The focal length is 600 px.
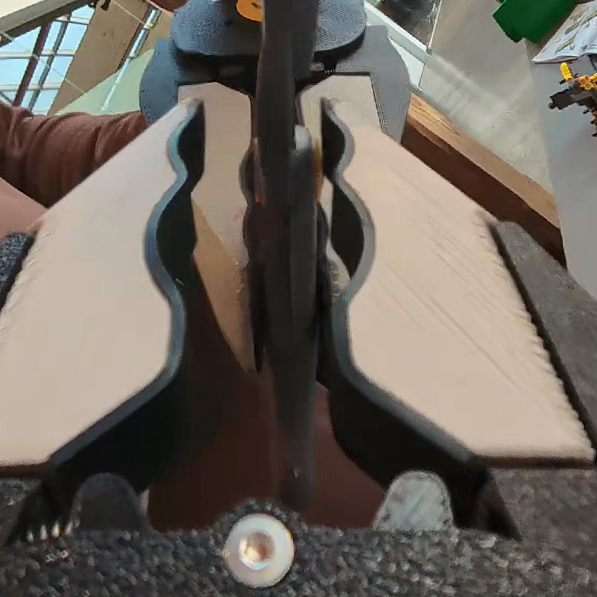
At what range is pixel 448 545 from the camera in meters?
0.059

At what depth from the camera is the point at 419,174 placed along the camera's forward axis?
0.348 ft

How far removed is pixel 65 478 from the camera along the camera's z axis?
0.067 metres

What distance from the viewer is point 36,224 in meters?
0.093

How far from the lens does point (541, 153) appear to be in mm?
2479

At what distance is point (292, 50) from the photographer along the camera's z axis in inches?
4.15

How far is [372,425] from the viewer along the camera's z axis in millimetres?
76
